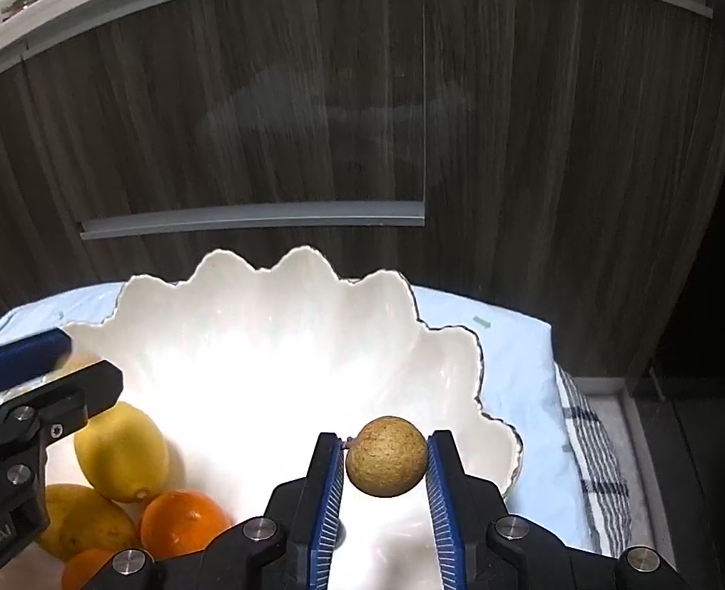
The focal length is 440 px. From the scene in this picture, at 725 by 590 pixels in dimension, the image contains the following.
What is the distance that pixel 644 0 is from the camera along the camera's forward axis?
1.127 ft

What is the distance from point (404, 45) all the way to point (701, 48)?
37.3cm

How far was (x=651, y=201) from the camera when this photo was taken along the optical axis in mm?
505

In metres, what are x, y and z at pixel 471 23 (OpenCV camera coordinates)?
(0.115, -0.304, 0.413)

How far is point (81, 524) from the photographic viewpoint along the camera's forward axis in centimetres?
16.3

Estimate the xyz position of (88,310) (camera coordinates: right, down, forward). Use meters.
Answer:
(-0.263, 0.010, 0.363)

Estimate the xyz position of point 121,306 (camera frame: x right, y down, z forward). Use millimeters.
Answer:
(-164, 5, 269)

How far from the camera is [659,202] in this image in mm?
503

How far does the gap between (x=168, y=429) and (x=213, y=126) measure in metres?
0.416

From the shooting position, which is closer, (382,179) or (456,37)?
(456,37)

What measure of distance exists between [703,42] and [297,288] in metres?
0.556

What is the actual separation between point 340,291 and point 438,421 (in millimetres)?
102

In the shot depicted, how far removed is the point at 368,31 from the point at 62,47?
438 millimetres

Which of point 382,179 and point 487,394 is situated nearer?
point 487,394

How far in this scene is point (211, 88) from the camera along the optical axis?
0.493 meters

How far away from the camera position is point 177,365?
0.910ft

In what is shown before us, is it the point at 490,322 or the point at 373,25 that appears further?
the point at 373,25

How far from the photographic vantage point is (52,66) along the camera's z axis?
0.463 m

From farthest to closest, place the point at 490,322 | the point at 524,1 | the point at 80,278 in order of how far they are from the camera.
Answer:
the point at 80,278 > the point at 524,1 > the point at 490,322

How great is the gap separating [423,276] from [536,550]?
0.588 m

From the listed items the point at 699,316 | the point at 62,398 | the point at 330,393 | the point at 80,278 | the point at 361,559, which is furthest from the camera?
the point at 80,278

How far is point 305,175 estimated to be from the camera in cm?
56.3

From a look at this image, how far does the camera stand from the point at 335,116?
1.666 ft
